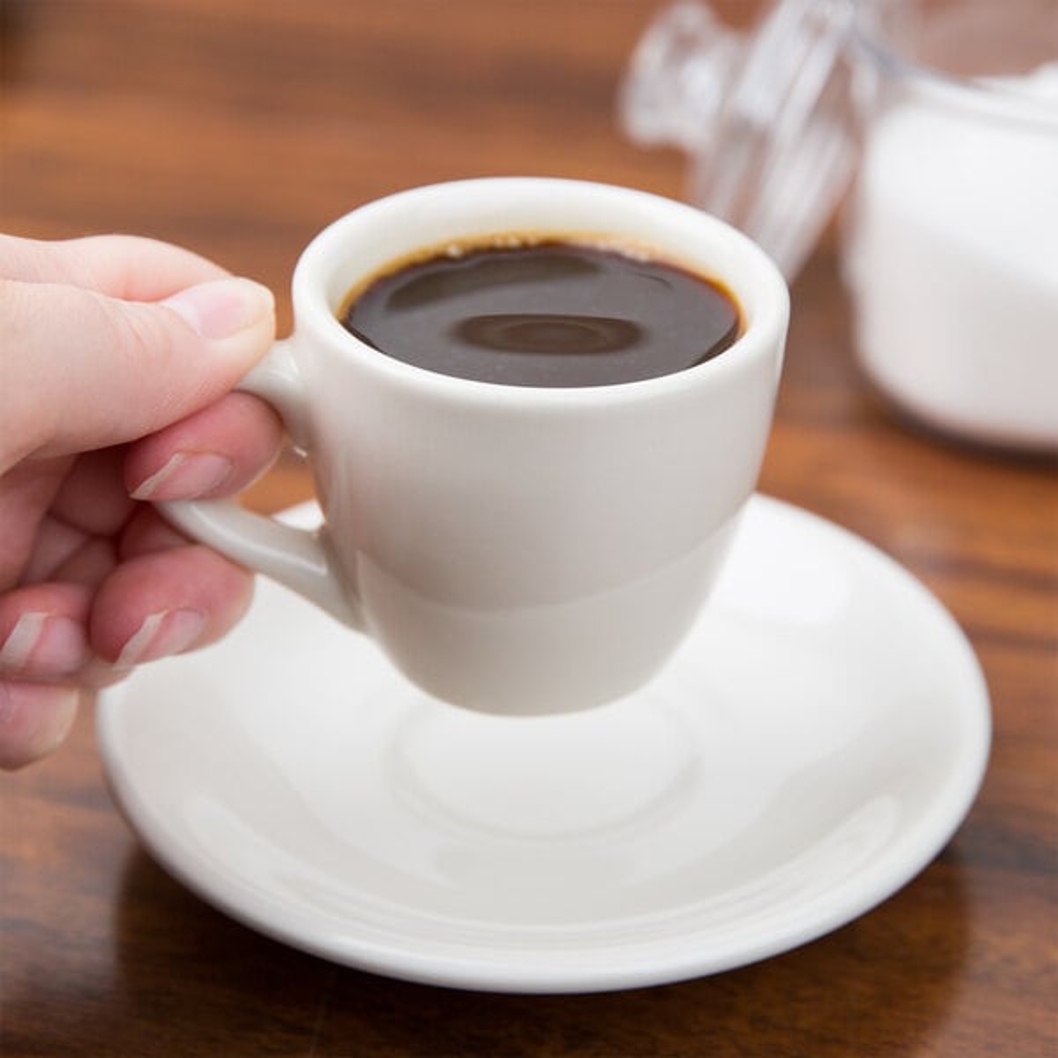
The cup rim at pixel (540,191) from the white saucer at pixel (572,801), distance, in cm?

9 cm

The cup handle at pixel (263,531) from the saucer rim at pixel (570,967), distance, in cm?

8 cm

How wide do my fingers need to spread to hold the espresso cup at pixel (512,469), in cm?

7 cm

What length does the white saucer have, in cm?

12 cm

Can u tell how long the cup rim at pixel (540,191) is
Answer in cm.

6 cm

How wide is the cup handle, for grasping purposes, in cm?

2 cm

